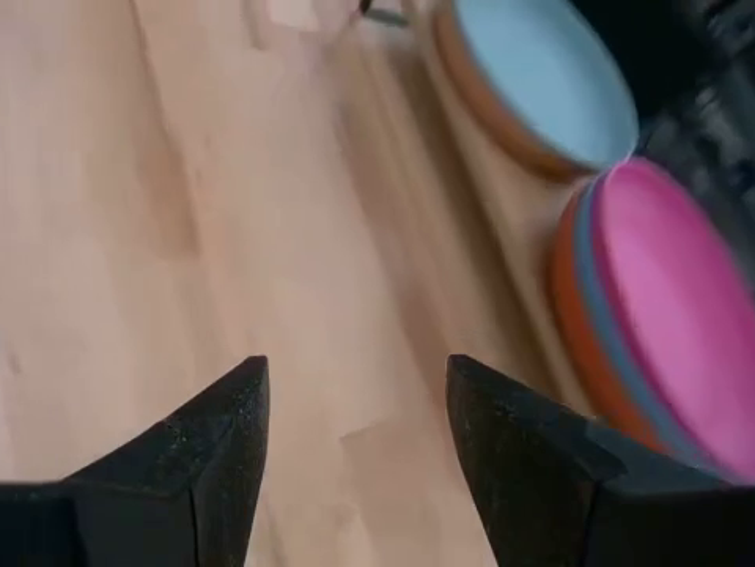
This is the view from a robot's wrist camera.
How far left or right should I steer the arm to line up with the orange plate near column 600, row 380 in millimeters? 139 to the right
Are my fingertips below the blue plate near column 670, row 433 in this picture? no
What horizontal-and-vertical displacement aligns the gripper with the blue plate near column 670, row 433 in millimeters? 166 to the right and 103 down
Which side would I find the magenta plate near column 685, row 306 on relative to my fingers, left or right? right
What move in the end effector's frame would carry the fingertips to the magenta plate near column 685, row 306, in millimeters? 231 to the right, 74 down and 212 forward
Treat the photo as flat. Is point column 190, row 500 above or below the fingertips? below
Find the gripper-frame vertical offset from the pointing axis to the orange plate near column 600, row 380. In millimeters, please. 86 down
